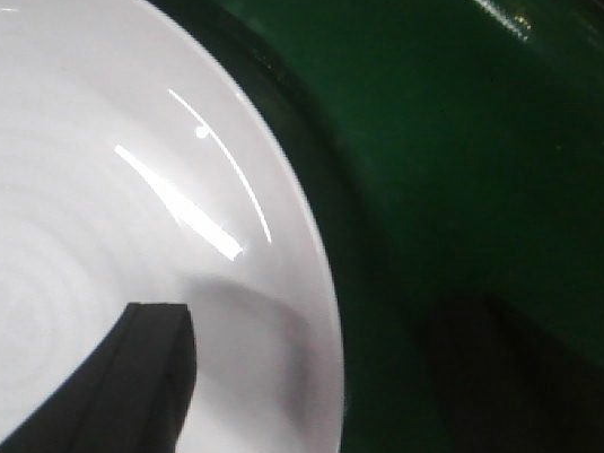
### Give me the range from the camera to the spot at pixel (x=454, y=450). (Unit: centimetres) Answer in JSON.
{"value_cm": 10.1}

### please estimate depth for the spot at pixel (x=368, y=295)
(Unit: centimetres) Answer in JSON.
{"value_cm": 12.3}

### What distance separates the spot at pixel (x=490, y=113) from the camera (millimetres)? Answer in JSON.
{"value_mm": 112}

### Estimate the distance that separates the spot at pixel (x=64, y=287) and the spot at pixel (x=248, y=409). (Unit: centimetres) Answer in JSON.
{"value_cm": 5.3}

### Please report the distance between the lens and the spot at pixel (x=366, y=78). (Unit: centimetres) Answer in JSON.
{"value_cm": 11.6}

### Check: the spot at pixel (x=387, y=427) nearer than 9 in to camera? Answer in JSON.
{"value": true}

